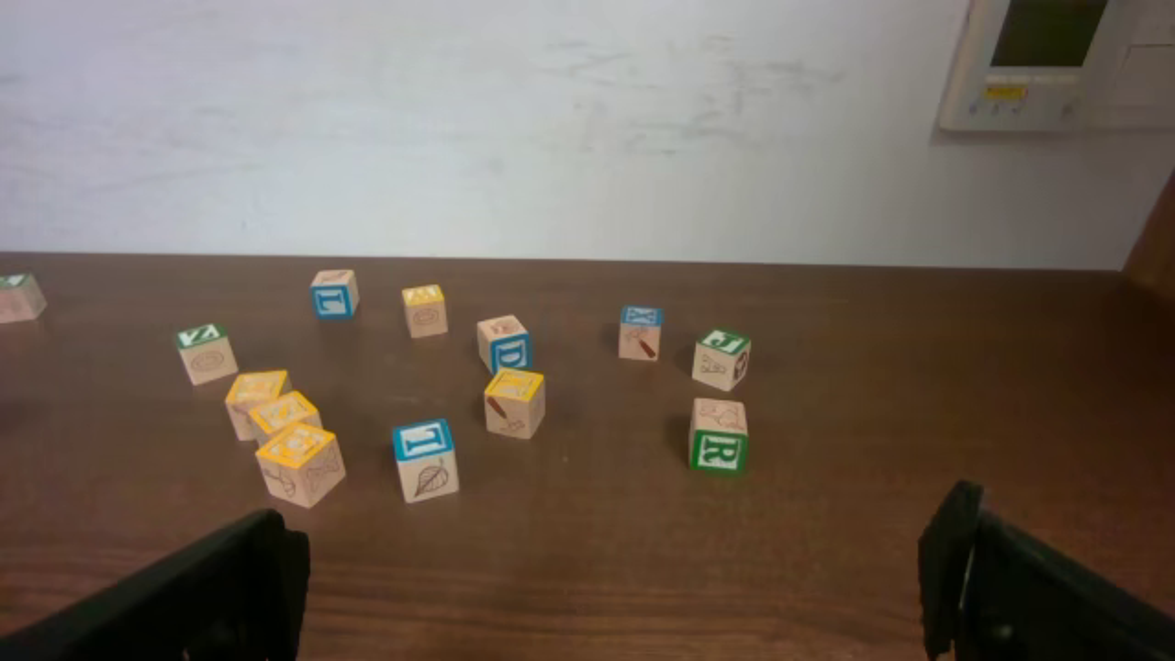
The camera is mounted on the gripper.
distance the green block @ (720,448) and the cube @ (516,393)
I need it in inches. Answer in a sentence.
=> In the real scene, the green block @ (720,448) and the cube @ (516,393) are separated by 5 inches, point to point.
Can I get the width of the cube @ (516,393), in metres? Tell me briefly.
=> In reality, the cube @ (516,393) is 0.04 metres wide.
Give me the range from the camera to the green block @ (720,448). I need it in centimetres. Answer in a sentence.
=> The camera is separated from the green block @ (720,448) by 34 centimetres.
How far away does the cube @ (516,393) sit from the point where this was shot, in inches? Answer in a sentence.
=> Relative to the camera, the cube @ (516,393) sits at a depth of 14 inches.
